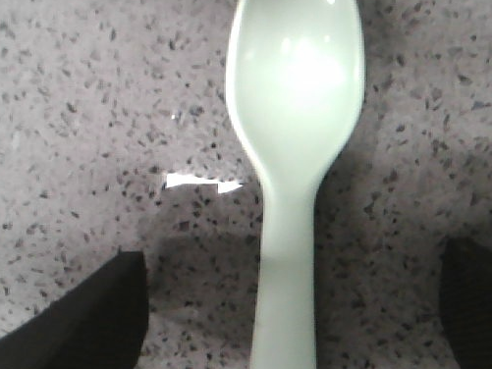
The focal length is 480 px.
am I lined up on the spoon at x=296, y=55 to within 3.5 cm no
